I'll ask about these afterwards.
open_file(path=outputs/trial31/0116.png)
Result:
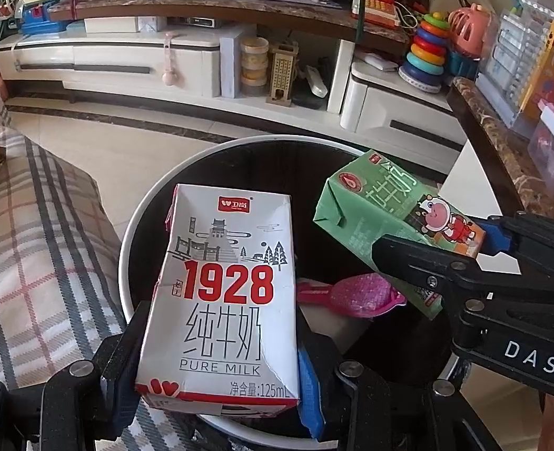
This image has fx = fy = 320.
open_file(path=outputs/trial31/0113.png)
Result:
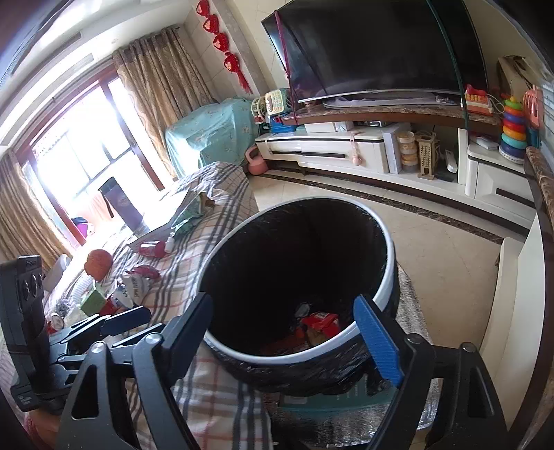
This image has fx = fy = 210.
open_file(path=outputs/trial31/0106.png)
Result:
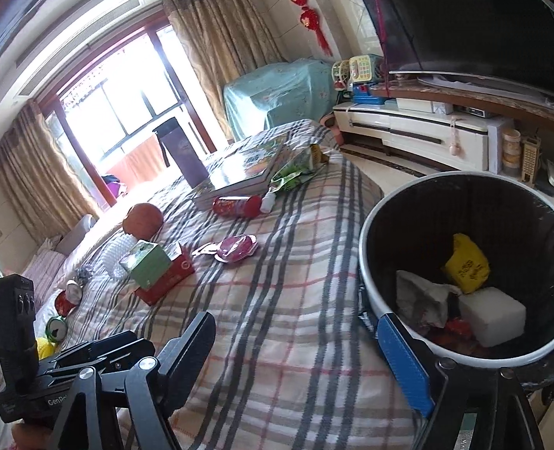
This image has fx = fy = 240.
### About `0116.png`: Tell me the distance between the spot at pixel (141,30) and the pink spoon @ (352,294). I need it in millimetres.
1122 mm

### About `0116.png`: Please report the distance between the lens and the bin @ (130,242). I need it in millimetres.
158 mm

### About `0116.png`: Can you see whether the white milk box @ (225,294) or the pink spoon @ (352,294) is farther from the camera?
the pink spoon

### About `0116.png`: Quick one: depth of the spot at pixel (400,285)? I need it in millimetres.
157 mm

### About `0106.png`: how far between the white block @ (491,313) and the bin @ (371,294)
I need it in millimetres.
132 mm

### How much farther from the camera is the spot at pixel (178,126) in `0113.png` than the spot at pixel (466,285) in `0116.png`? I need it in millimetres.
1784 mm

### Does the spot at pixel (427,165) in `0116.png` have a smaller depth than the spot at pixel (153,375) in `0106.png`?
no

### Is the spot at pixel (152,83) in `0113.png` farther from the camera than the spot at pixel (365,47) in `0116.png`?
yes

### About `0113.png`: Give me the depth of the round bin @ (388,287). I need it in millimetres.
135 mm

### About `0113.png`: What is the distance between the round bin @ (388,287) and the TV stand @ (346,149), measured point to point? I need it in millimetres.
1071 mm

